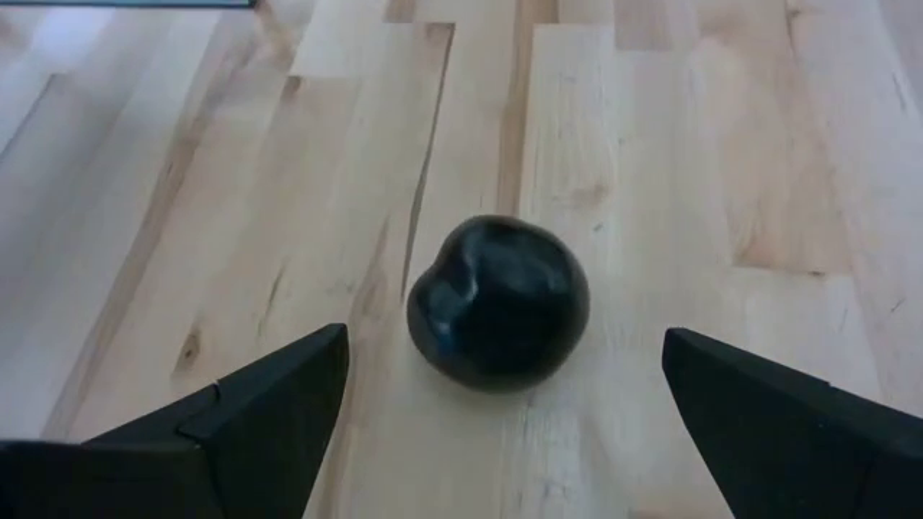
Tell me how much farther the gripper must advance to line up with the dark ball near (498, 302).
0.022 metres
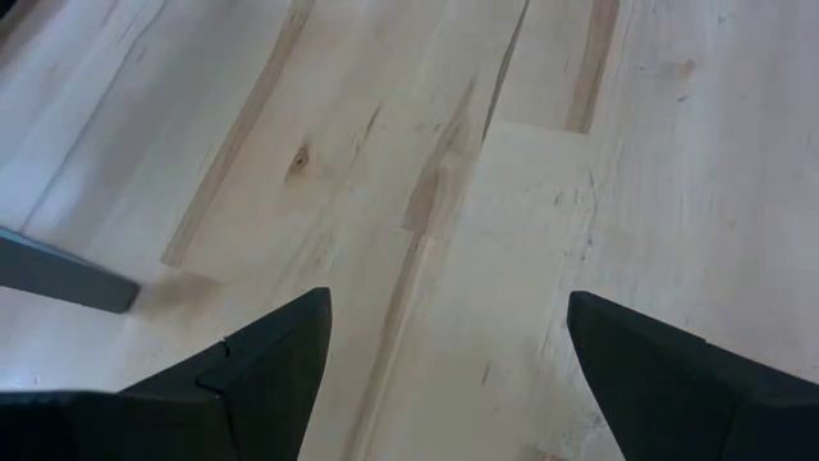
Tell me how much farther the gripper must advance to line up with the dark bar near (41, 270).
0.039 metres
